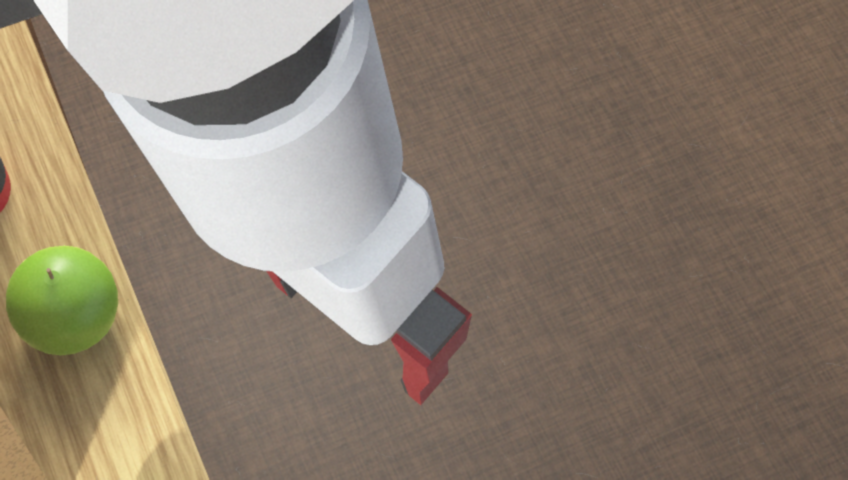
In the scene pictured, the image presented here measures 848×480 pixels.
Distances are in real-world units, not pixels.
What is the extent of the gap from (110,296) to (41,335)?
0.05 m

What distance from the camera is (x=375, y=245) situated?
379 millimetres

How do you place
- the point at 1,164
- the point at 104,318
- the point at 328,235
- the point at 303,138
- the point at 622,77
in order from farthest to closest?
1. the point at 622,77
2. the point at 1,164
3. the point at 104,318
4. the point at 328,235
5. the point at 303,138

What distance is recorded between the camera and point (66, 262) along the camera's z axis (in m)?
0.88

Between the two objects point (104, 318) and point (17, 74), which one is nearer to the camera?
point (104, 318)

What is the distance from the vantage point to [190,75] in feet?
0.82

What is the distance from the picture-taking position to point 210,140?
30.4 cm

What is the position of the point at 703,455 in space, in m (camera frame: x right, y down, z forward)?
(0.330, 0.254, 1.722)

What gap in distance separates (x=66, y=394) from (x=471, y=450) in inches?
34.44

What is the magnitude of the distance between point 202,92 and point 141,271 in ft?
5.25

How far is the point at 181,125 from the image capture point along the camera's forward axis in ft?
1.00

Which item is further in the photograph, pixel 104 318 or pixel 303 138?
pixel 104 318

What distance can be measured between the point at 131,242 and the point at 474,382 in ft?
1.54

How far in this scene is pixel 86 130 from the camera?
1.92m

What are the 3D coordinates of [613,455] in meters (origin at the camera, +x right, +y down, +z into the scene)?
(0.223, 0.254, 1.720)

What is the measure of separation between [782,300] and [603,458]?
0.32 meters

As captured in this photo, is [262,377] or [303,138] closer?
[303,138]

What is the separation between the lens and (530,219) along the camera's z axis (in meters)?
1.87

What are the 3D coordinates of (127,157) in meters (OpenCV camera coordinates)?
(-0.387, -0.108, 1.902)

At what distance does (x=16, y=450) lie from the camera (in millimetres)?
777

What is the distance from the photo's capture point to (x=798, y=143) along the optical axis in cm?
192.9

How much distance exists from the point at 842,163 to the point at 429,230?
1.62 meters

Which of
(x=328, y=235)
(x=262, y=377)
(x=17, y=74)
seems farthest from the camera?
(x=262, y=377)
